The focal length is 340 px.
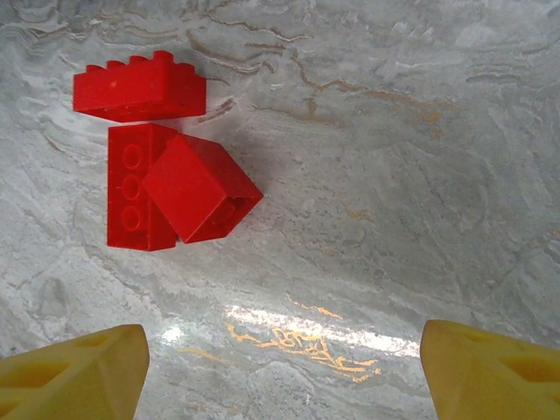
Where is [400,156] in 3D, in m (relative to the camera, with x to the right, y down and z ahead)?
(0.049, -0.022, 0.141)

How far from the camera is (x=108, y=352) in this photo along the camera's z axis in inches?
2.95

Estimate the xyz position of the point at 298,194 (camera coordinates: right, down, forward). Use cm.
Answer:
(0.8, -0.7, 16.0)

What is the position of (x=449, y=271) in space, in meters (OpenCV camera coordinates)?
(0.066, 0.024, 0.134)

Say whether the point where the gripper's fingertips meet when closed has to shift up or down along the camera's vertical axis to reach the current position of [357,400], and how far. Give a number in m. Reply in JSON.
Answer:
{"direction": "down", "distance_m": 0.049}

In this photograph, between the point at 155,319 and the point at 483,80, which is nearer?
the point at 483,80

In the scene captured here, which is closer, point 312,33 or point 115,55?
point 312,33

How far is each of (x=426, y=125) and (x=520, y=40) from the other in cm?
4.2

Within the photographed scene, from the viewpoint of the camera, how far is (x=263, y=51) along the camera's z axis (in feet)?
0.544

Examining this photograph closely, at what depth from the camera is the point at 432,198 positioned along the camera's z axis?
136mm

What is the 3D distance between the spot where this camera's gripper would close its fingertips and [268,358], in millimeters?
85

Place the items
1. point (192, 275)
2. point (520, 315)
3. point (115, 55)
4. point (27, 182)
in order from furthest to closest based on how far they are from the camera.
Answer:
point (27, 182) > point (115, 55) > point (192, 275) > point (520, 315)

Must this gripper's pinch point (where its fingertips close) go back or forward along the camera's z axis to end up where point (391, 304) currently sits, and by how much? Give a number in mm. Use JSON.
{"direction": "forward", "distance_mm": 50}

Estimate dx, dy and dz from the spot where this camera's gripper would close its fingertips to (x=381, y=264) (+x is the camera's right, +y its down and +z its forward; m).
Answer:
(0.041, -0.012, 0.052)

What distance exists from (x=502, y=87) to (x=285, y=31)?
0.096 m

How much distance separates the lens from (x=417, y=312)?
5.47 inches

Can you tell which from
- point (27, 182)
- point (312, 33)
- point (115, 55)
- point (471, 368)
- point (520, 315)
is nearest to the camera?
point (471, 368)

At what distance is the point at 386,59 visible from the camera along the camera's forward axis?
0.142 m

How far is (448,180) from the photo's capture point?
0.133 meters

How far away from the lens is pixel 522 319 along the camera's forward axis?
12.4 cm

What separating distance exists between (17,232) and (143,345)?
0.232 meters

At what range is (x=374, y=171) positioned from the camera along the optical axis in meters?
0.145

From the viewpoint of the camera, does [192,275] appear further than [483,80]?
Yes

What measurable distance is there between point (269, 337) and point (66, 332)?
0.525ft

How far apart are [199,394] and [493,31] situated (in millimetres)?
217

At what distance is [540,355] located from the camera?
0.230 feet

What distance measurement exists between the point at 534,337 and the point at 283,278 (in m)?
0.100
